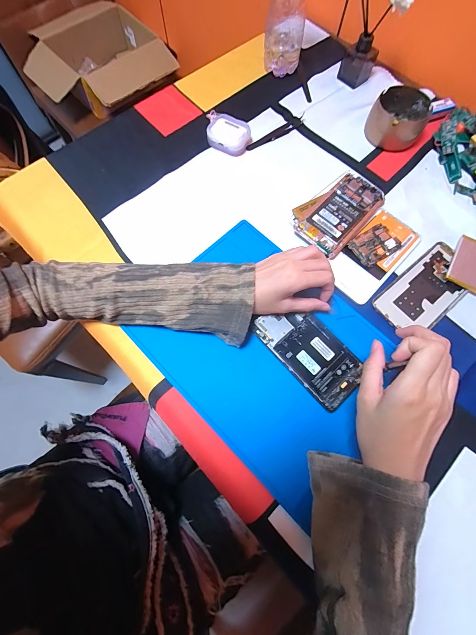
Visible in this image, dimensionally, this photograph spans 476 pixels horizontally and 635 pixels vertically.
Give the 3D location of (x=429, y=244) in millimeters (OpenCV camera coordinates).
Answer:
(275, -105, 392)

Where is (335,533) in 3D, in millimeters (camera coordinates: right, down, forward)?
(88, 196, 248)

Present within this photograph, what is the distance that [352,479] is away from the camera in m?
0.243

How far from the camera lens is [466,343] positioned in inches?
13.58

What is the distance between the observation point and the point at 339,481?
249mm

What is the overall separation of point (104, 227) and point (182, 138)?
20.3cm

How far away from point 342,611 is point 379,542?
0.206ft

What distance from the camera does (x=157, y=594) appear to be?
363 millimetres

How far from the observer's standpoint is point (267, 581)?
84.9 cm

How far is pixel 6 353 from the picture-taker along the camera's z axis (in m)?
0.640

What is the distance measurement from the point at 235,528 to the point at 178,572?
99 millimetres

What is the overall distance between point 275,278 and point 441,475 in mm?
282

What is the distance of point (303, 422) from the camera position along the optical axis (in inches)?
12.24

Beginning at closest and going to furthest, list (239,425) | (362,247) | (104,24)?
(239,425) < (362,247) < (104,24)

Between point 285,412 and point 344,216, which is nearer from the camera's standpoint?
point 285,412

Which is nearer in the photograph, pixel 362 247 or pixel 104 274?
pixel 104 274

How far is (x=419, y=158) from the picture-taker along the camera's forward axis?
449mm

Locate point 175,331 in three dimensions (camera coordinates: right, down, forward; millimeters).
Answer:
(-77, 18, 340)

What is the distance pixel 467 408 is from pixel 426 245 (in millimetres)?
222

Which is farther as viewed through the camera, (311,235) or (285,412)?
(311,235)

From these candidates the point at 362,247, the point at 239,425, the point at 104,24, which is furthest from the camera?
the point at 104,24

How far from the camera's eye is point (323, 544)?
0.843 ft

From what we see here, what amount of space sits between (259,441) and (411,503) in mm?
144
